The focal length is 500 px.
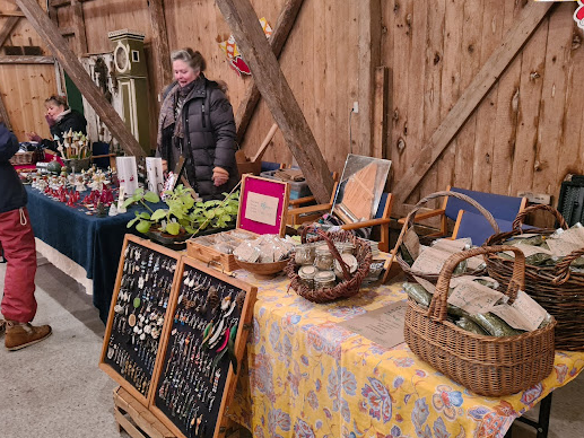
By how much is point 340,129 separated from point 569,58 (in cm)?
170

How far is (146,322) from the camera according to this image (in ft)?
6.79

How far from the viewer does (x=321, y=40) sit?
13.0 ft

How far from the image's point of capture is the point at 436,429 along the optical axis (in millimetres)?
1130

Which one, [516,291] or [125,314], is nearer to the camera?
[516,291]

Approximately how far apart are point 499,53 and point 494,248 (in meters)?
2.21

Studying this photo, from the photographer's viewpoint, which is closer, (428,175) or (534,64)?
(534,64)

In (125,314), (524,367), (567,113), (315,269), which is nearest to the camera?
(524,367)

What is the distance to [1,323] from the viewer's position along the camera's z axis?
3164mm

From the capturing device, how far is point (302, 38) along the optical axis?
412 cm

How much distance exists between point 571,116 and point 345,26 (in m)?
1.75

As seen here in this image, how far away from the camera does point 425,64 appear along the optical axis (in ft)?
11.0

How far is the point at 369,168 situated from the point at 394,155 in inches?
15.8

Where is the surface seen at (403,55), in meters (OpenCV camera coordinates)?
(0.78, -1.13, 3.47)

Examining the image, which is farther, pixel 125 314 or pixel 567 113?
pixel 567 113

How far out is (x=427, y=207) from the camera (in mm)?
3517

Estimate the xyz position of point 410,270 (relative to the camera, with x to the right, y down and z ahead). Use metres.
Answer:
(0.34, 0.15, 1.44)

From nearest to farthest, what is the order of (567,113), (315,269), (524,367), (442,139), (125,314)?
1. (524,367)
2. (315,269)
3. (125,314)
4. (567,113)
5. (442,139)

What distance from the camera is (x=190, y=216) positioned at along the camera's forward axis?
2.39m

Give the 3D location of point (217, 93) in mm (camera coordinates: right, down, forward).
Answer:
(-450, -763, 3055)

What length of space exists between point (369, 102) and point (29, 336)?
8.83 feet

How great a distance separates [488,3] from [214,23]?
9.04 feet

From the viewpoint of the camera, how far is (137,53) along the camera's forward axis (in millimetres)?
5755
